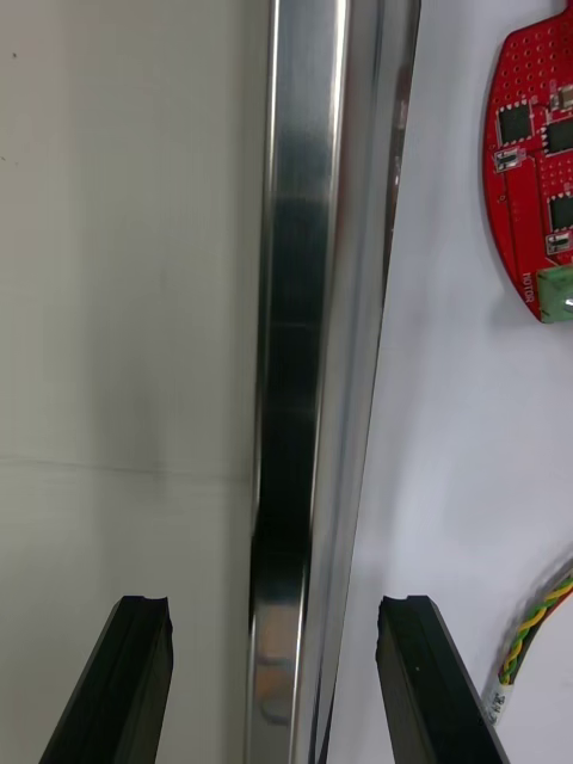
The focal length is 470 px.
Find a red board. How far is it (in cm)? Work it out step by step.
Location: (536, 119)
Endpoints: (527, 26), (527, 308)
Size in pixels = 308 − 26 = 282 px
Actual size ≈ 5.0 cm
Distance from the camera = focal length × actual size ÷ size in pixels = 470 × 5.0 ÷ 282 = 8.3 cm
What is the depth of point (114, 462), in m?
0.120
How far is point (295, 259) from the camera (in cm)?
7.0
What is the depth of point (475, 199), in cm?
9.3
